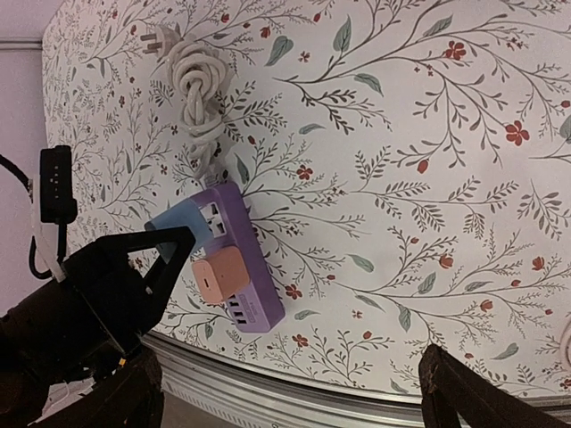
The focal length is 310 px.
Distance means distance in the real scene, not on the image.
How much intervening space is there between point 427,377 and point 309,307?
223 millimetres

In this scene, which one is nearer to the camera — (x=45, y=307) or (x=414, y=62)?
(x=45, y=307)

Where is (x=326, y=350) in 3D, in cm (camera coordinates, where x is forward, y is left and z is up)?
(30.6, -4.2, -15.0)

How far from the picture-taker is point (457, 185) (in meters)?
0.207

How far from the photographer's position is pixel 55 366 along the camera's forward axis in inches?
5.10

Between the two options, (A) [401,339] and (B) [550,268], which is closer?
(B) [550,268]

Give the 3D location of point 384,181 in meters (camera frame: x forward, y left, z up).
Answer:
(0.235, -0.078, 0.025)

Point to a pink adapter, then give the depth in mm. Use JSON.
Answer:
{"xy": [219, 275], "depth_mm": 256}

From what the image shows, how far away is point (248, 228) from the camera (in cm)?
30.5

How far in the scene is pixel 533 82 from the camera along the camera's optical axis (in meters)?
0.157

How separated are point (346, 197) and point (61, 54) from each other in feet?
2.148

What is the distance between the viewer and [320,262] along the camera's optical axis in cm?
28.2

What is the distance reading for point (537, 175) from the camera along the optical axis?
0.173 m

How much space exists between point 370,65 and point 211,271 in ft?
0.704

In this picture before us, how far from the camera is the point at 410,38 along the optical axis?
194 mm

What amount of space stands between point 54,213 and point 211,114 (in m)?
0.174

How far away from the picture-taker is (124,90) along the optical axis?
1.207ft
